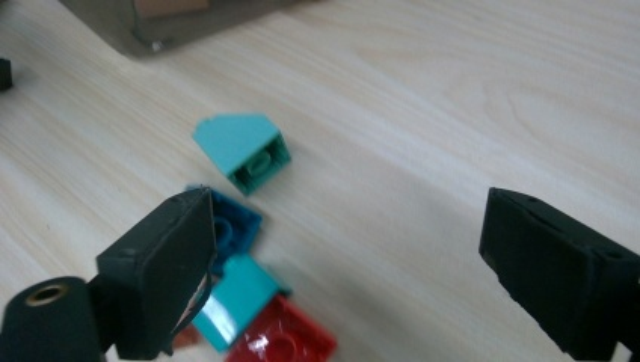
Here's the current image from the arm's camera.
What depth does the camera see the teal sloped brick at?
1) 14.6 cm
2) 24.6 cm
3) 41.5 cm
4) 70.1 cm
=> 1)
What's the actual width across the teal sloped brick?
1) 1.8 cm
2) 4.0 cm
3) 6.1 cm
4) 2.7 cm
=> 2)
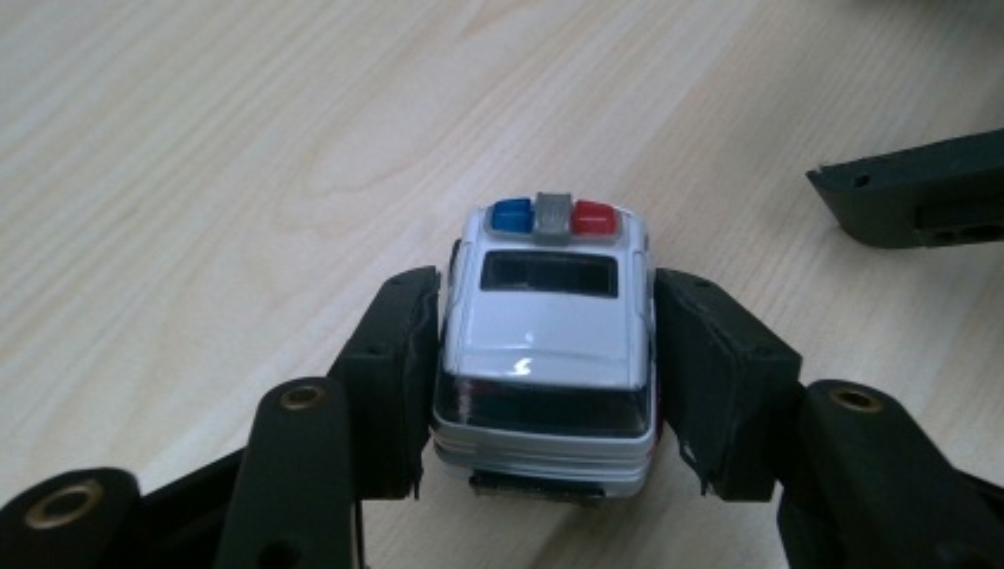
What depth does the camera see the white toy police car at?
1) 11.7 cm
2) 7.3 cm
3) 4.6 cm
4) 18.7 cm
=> 2)
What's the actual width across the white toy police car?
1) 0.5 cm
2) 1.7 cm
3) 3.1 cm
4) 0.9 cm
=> 3)
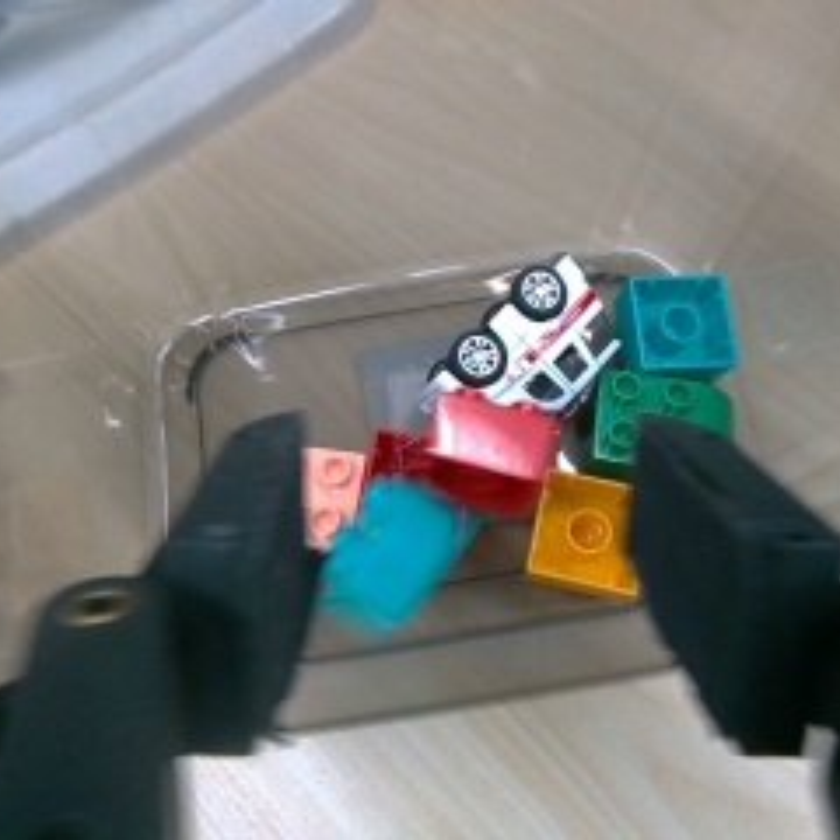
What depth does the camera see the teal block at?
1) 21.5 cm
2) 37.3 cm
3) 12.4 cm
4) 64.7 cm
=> 1)
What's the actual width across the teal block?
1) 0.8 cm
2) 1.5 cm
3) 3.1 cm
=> 3)
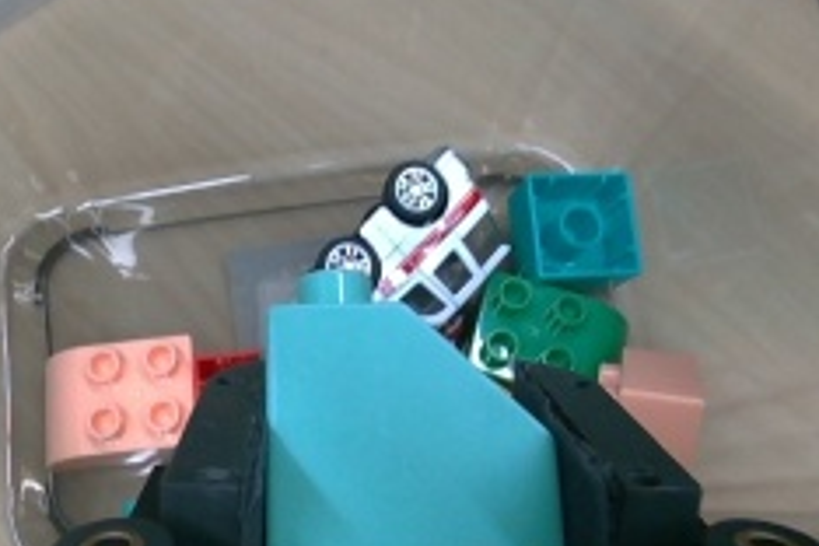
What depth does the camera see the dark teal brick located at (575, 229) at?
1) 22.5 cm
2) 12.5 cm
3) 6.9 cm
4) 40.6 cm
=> 1)
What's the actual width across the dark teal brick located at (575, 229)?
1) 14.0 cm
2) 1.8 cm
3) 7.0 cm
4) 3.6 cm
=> 4)
